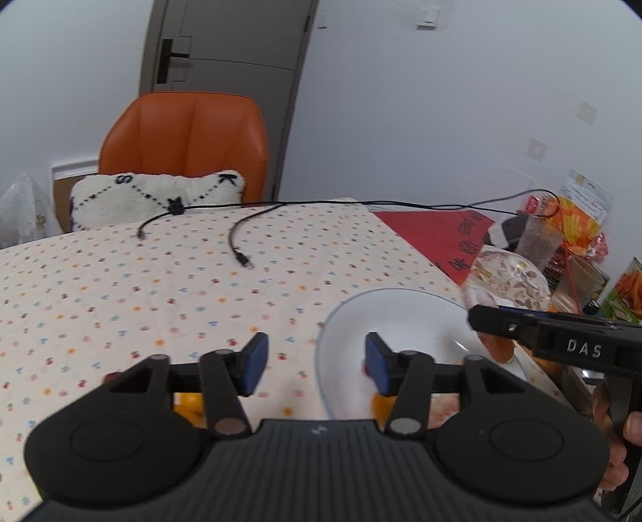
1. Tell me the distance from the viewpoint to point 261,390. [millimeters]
217 mm or so.
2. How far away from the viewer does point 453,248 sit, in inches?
Estimated at 20.6 in.
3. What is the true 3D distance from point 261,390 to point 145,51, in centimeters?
Just about 155.8 cm.
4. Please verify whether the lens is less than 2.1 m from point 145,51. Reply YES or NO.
YES
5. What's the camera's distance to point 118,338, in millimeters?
It's about 217 mm away.
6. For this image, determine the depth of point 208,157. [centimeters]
Looks like 73.5 cm.
